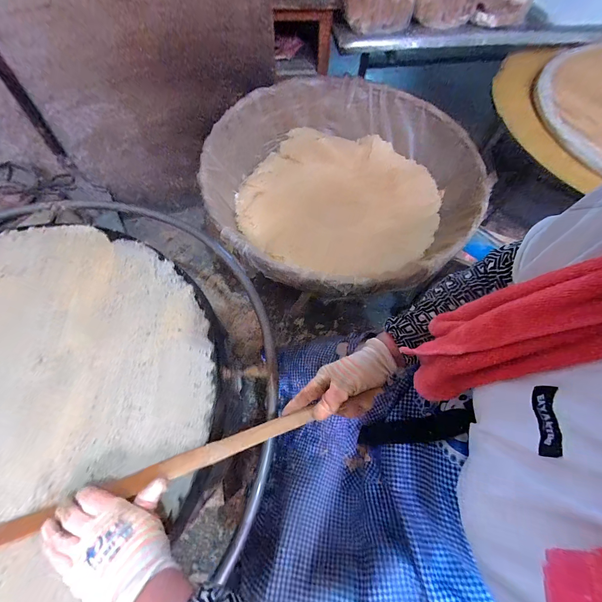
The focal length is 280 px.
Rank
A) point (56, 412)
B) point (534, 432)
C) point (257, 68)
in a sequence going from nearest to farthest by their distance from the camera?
point (534, 432) → point (56, 412) → point (257, 68)

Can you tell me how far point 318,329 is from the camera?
1.016m

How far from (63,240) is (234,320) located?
0.581m

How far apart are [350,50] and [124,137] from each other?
78.3 centimetres

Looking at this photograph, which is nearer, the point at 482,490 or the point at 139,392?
the point at 482,490

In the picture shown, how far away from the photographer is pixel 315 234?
2.844 feet

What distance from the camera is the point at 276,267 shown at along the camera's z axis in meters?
0.620

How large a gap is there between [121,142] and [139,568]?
3.803 feet

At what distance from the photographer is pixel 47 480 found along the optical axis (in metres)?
0.366

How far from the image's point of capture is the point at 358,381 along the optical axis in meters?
0.374

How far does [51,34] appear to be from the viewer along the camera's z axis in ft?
2.356

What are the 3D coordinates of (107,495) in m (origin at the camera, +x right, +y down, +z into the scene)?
(-0.230, 0.231, 0.331)

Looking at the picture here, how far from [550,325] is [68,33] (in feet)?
3.868

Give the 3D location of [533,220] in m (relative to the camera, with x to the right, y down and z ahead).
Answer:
(1.072, -0.370, 1.287)

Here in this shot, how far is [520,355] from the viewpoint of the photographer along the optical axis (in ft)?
0.720

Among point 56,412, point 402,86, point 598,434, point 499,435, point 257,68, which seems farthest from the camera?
point 402,86

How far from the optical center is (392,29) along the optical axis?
799 mm

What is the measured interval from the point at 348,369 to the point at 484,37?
106.5 cm

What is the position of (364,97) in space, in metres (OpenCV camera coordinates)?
(0.216, -0.692, 0.949)

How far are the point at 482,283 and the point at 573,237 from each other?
0.137 metres

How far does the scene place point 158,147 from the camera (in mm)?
1001

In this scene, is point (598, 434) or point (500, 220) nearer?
point (598, 434)

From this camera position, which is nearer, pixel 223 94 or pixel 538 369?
pixel 538 369
